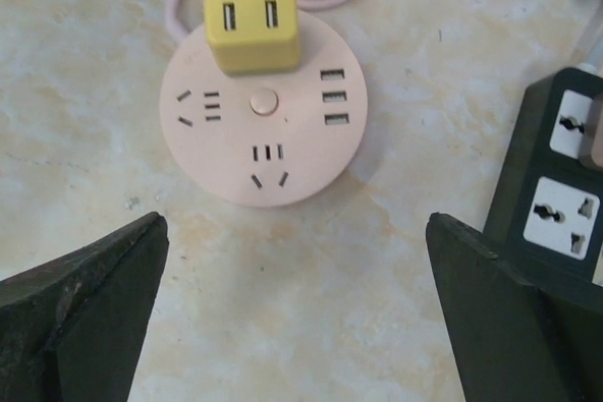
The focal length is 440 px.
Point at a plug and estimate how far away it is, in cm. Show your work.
Pixel: (250, 14)
Endpoints: (205, 34), (298, 27)
Apparent span = sqrt((298 - 205)^2 + (34 - 27)^2) = 93 px
Physical span ≈ 3.9 cm
Distance = focal length * physical span / apparent span = 440 * 3.9 / 93 = 18.5 cm
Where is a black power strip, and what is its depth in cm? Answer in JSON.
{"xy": [550, 211], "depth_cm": 22.6}
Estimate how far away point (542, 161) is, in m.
0.23
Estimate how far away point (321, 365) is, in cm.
24.1
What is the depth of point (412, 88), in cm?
26.2
